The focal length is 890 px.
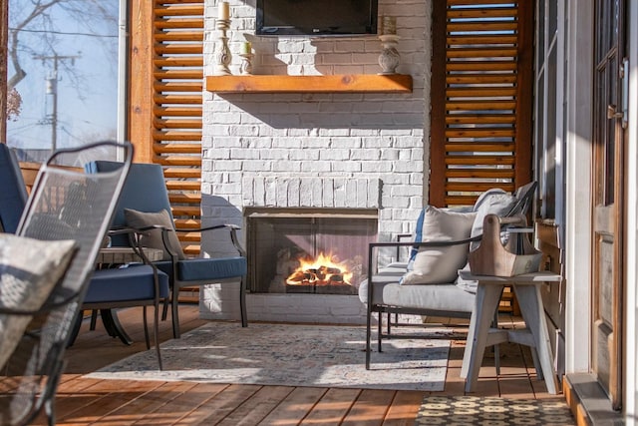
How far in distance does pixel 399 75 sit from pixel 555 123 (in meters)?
1.48

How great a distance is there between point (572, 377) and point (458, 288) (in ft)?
2.46

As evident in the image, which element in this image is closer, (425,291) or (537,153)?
(425,291)

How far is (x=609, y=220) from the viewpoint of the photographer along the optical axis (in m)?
3.05

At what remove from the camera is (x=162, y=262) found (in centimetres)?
530

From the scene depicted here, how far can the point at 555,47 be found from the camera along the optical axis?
465 centimetres

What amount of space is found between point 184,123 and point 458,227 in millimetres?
2984

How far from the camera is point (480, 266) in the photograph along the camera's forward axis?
150 inches

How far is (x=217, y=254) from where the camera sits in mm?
6203

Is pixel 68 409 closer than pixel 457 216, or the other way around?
pixel 68 409

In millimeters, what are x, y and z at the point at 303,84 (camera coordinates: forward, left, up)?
(5910, 102, 851)

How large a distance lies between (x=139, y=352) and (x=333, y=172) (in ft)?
6.44

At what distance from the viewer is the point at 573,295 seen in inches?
141

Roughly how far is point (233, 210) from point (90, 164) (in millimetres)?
1131

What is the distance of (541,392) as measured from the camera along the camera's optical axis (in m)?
3.80

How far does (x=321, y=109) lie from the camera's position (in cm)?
605

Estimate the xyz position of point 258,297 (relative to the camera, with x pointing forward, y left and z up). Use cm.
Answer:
(615, 42, -58)

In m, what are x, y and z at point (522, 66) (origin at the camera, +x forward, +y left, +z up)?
(6.29, -1.43, 1.03)

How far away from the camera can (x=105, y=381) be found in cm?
394

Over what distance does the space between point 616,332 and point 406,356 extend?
2019 millimetres

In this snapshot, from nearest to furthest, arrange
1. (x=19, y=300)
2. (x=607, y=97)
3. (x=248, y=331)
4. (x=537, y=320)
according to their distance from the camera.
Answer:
(x=19, y=300) < (x=607, y=97) < (x=537, y=320) < (x=248, y=331)

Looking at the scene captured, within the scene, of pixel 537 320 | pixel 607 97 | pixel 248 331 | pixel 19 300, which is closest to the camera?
pixel 19 300

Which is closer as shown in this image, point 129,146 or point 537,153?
point 129,146
